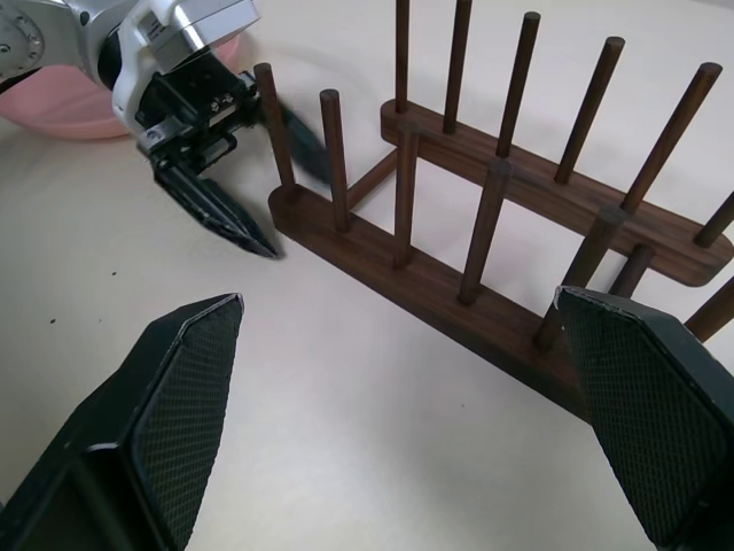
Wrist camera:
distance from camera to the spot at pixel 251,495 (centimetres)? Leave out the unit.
18.5
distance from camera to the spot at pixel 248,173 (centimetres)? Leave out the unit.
29.4
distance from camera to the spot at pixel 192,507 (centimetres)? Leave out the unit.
7.2
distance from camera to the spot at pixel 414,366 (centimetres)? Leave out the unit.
21.5
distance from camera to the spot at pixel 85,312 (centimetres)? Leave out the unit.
24.1
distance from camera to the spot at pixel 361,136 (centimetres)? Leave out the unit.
31.7
